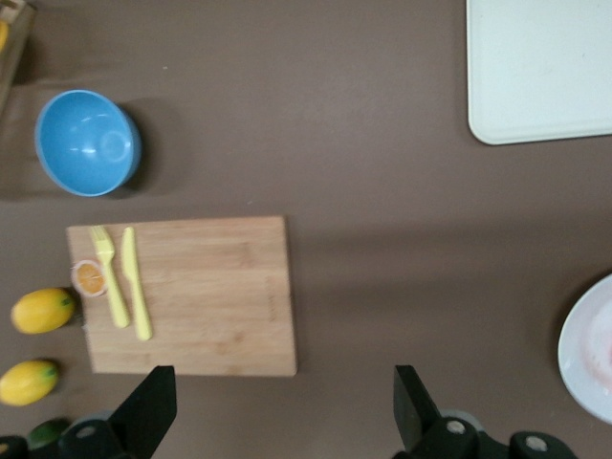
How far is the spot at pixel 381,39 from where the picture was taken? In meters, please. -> 0.459 meters
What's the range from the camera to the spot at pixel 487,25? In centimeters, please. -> 43.7 centimeters
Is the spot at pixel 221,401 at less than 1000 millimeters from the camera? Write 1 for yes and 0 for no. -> 1
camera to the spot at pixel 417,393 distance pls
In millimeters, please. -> 124 millimeters
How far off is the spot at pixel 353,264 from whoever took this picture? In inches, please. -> 20.3 inches
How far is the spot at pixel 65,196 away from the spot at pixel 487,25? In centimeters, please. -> 62.3 centimeters
